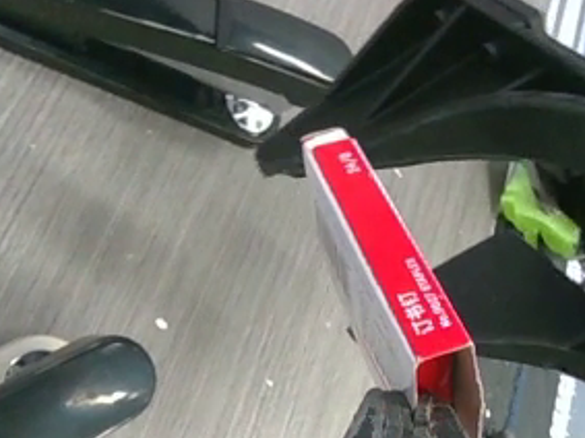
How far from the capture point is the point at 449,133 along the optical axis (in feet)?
0.727

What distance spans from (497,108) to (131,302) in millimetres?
185

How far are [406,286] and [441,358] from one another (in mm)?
16

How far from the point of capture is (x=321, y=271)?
1.362 ft

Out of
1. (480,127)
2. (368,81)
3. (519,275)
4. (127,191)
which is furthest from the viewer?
(127,191)

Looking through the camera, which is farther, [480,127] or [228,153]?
[228,153]

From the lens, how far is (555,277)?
0.287 metres

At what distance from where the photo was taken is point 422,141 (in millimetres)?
227

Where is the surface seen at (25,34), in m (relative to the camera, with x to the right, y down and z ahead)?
(-0.096, -0.067, 0.325)

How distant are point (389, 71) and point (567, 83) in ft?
0.231

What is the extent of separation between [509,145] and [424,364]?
10.4cm

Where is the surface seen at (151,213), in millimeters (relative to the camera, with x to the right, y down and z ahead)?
(-57, -1, 355)

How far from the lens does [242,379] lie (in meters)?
0.367

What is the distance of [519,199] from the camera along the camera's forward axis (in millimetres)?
539

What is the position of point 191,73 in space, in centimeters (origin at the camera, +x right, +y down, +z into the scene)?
(-3.9, -5.8, 34.7)

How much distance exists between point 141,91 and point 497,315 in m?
0.174

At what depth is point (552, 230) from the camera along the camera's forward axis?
554mm

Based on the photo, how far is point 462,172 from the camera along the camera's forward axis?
522 mm

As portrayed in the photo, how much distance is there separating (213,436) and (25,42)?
0.171 m

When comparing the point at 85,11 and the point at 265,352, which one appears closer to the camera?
the point at 85,11

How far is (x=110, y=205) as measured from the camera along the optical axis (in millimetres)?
343

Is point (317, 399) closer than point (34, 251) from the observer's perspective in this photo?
No

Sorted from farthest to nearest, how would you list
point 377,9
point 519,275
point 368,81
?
point 377,9, point 519,275, point 368,81
